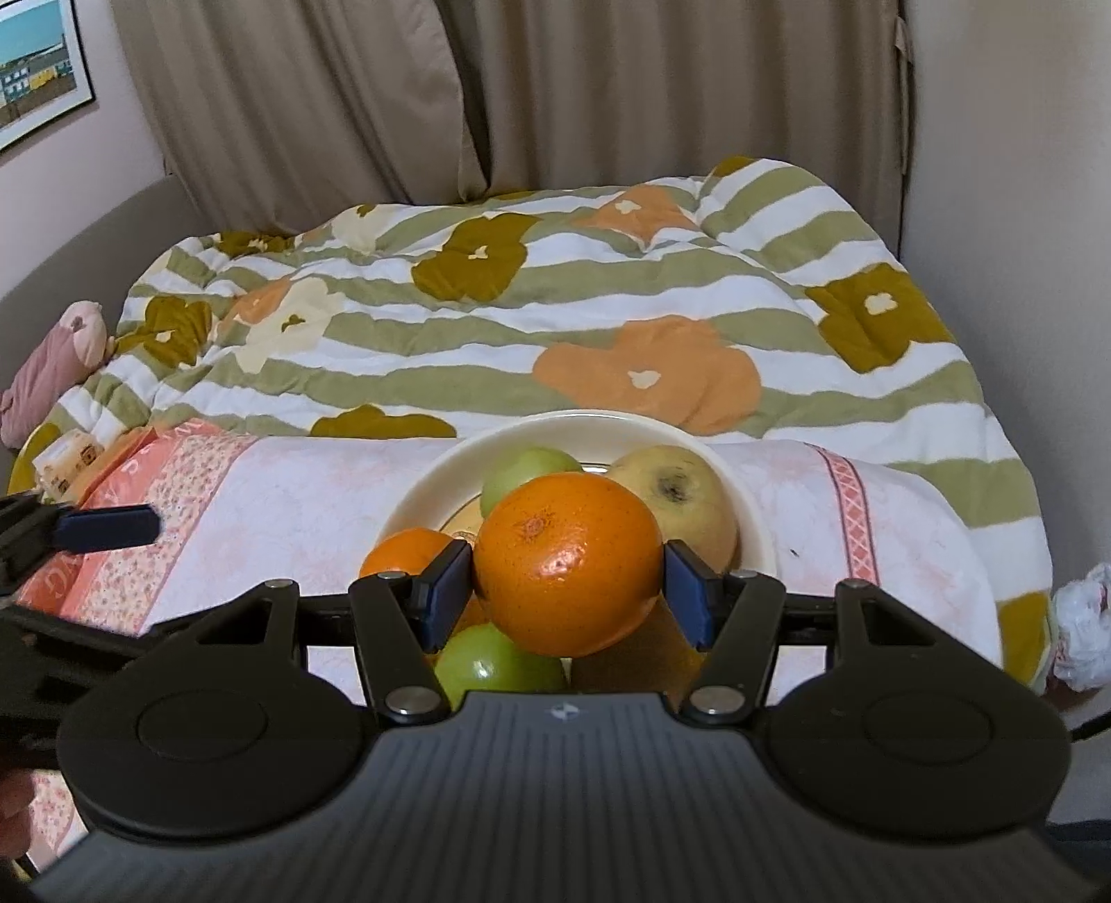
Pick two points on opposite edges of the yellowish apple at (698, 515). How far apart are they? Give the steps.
True size ~ 6.5 cm
Edges: (638, 449), (736, 556)
Size in pixels = sqrt((736 - 638)**2 + (556 - 449)**2) = 145 px
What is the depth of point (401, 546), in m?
0.219
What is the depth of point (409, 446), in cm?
36.5
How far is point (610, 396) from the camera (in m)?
0.609
